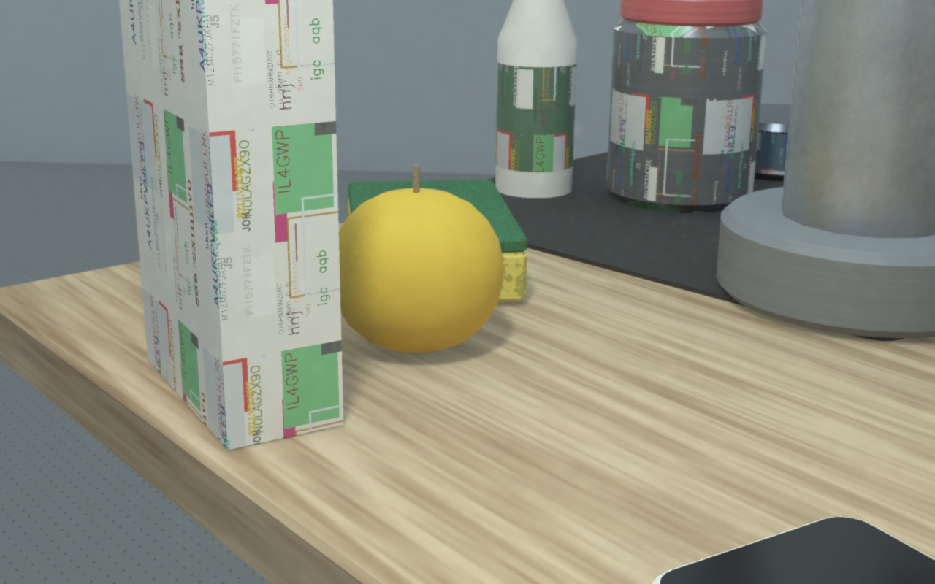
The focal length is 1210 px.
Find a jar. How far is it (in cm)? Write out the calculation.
Pixel: (685, 103)
Opposite edges: (610, 101), (760, 108)
Size in pixels = sqrt((760 - 610)^2 + (108 - 101)^2) = 150 px
Physical size: about 8.1 cm
Depth = focal length * physical size / size in pixels = 1210 * 8.1 / 150 = 65.3 cm
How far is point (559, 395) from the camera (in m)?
0.431
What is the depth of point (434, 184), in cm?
60.5
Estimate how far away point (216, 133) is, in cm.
35.4
